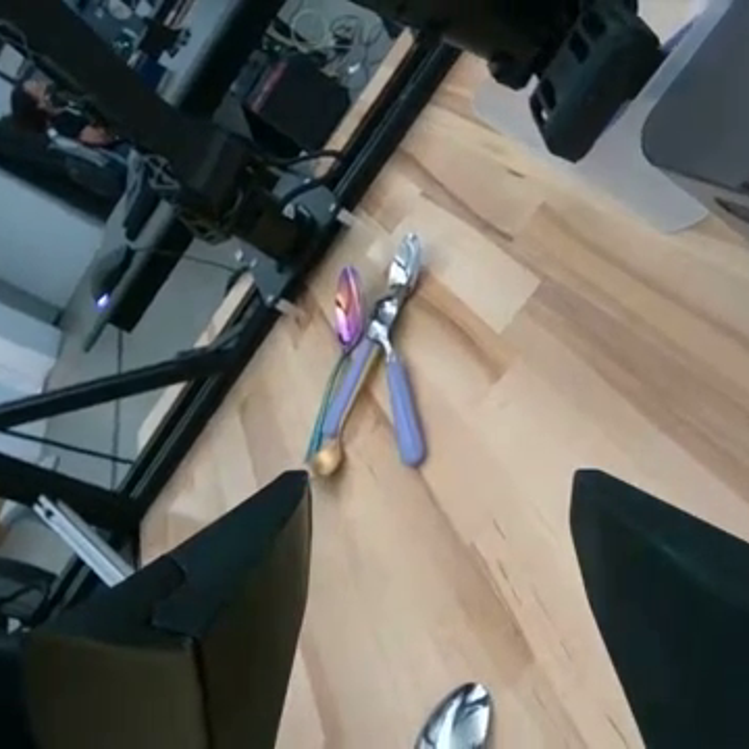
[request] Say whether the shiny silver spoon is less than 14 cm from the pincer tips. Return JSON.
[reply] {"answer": false}
